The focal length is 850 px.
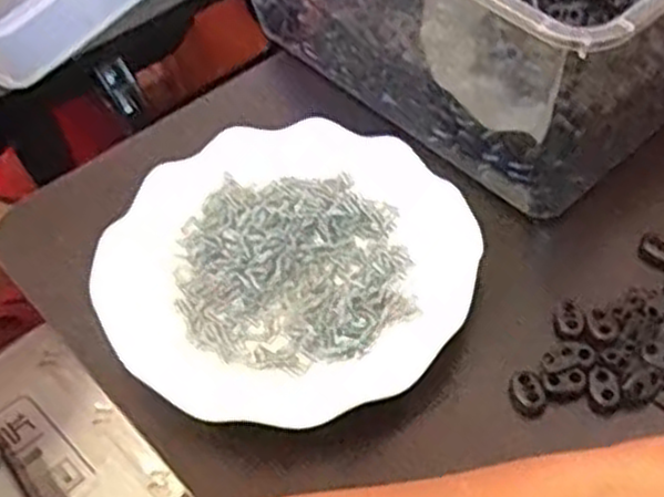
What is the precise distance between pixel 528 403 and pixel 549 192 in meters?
0.12

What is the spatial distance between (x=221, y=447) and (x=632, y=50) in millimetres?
288

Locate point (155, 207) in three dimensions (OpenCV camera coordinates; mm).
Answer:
(-91, -21, 464)

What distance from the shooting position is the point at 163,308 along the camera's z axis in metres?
0.43

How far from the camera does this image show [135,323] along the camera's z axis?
41.7 centimetres

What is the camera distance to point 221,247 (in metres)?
0.45

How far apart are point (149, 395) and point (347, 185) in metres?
0.16

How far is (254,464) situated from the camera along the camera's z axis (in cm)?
41.2

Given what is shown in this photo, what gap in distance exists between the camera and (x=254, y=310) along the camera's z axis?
434 mm

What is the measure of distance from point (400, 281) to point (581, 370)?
0.10 metres

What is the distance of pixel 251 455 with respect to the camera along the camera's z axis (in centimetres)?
40.7

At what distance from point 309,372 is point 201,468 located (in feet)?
0.23

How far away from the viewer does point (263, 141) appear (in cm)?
48.7

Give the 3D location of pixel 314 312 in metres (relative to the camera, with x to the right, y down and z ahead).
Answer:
(-0.008, 0.033, 0.426)

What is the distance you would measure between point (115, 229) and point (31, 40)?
0.564 ft

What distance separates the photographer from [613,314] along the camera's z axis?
1.356ft

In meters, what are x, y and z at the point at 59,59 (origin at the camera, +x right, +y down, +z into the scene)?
(-0.176, -0.123, 0.586)

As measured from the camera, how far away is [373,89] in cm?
51.5
